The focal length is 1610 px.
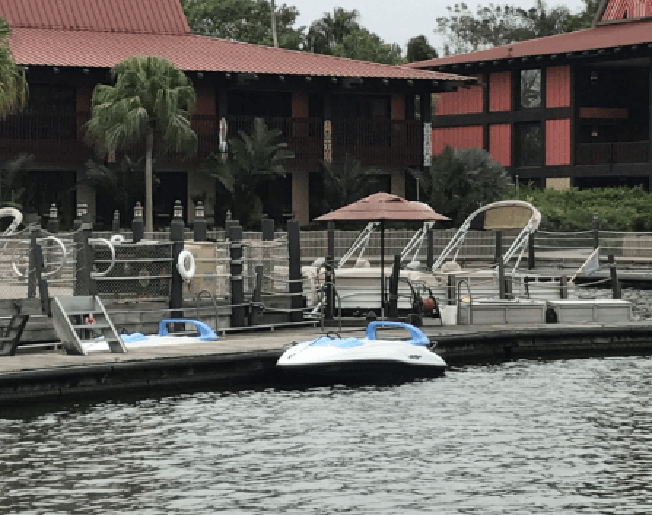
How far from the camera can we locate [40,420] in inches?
784

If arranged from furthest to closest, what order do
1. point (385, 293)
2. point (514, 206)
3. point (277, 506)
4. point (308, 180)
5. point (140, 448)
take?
point (308, 180), point (514, 206), point (385, 293), point (140, 448), point (277, 506)

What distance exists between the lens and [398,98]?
5835cm

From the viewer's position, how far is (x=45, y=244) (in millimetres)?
26102

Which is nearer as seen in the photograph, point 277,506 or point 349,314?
point 277,506

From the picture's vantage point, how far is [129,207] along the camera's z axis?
5085cm

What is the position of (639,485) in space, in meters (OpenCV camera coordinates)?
(3.02, 2.19, 15.49)

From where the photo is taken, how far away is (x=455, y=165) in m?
53.4

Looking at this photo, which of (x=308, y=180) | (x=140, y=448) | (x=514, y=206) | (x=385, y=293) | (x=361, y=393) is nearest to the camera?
(x=140, y=448)

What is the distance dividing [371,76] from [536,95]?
1366 cm

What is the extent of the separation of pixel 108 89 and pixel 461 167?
12.3m

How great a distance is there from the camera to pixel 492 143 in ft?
224

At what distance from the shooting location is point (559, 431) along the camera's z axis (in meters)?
19.1

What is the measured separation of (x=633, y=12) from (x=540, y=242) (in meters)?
24.0

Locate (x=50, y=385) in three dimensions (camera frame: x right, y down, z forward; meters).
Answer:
(-3.68, 1.71, 21.54)

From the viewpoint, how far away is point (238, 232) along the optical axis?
89.8 feet

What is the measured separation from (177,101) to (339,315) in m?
21.6

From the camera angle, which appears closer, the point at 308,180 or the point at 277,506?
the point at 277,506

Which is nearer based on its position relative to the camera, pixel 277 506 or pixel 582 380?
pixel 277 506

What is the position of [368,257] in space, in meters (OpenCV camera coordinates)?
(1.10, 0.00, 41.75)

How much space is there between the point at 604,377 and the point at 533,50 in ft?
135

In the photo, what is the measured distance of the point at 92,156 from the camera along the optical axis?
2046 inches

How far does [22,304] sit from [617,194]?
37.1 m
